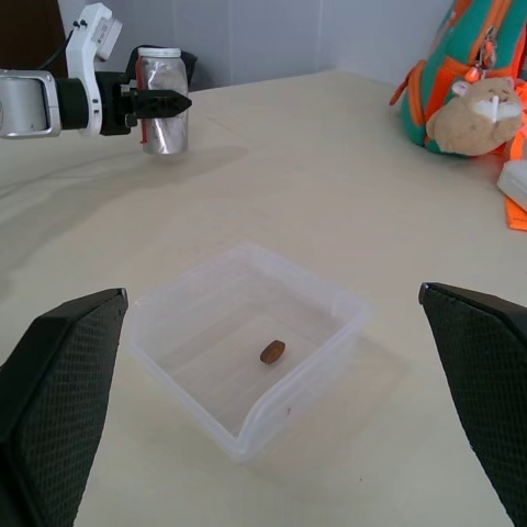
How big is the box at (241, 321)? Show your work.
Actual size ~ 10.8 cm
Endpoints: (192, 270), (314, 397)
Size in the image = sqrt((314 - 192)**2 + (397 - 270)**2) = 176 px
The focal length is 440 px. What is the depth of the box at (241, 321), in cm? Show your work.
Depth = focal length * actual size / size in the image = 440 * 10.8 / 176 = 27.0 cm
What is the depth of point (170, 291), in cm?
27.9
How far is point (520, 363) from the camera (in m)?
0.07
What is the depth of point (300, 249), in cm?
38.0
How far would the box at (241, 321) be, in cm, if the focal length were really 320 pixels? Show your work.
Depth = focal length * actual size / size in the image = 320 * 10.8 / 176 = 19.6 cm
